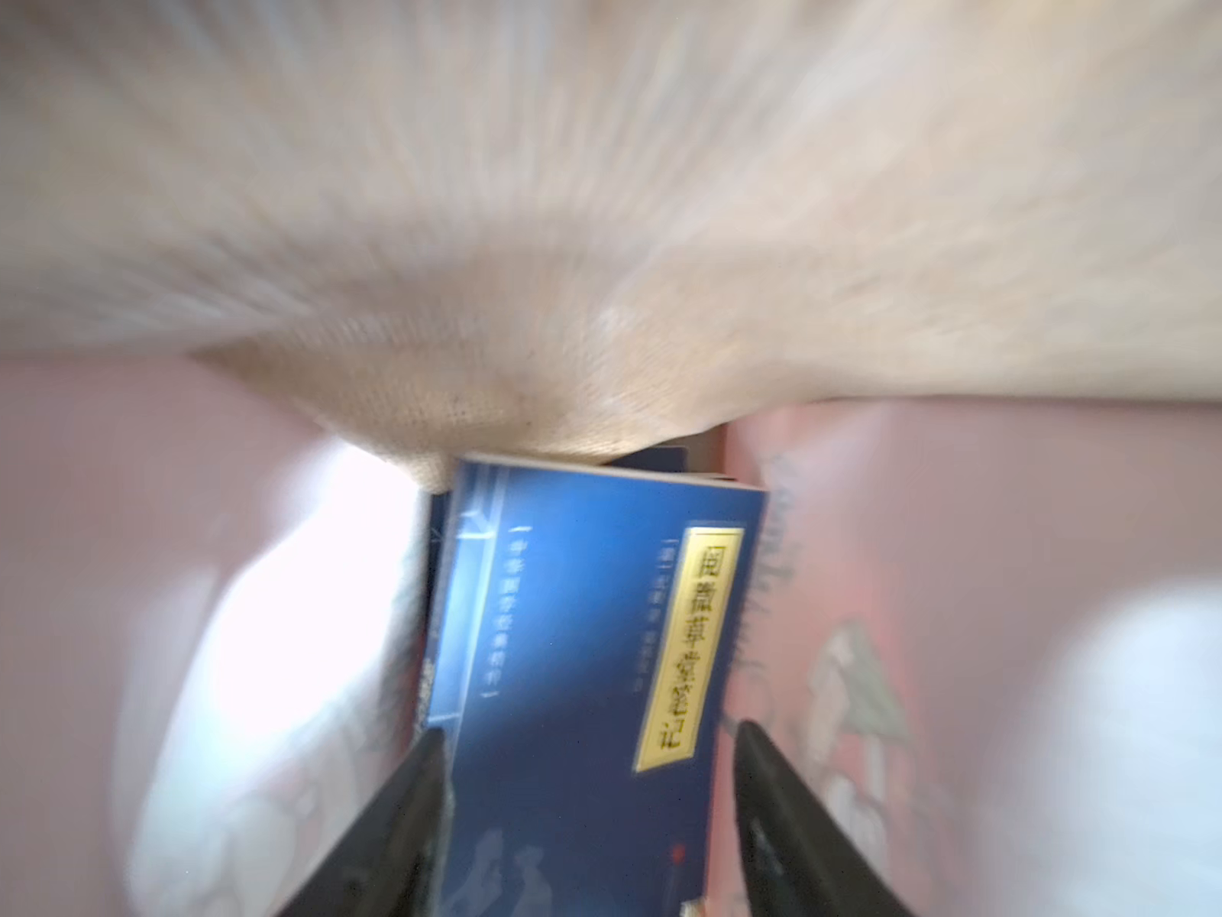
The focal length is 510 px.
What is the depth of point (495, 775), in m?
0.14
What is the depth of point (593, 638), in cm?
14.7
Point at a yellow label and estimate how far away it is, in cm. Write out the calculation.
Position in the image: (712, 545)
Endpoints: (665, 764), (714, 528)
Apparent span = sqrt((714 - 665)^2 + (764 - 528)^2) = 241 px
Physical span: about 7.5 cm
Depth = focal length * physical span / apparent span = 510 * 7.5 / 241 = 15.9 cm
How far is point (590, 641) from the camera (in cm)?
14.7
